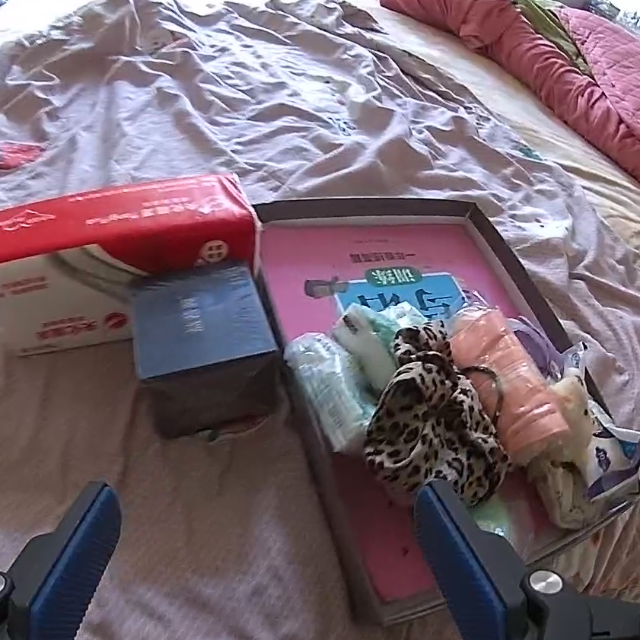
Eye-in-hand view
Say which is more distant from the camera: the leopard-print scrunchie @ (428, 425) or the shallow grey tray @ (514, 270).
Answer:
the shallow grey tray
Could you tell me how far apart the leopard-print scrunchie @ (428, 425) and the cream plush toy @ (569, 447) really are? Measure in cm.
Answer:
10.8 cm
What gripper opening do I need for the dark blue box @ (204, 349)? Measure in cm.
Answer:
7.5 cm
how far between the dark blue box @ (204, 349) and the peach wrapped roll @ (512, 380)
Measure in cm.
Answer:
17.1 cm
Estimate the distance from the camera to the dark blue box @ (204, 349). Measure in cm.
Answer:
24.3 cm
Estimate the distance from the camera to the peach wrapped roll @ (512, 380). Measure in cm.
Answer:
23.8 cm
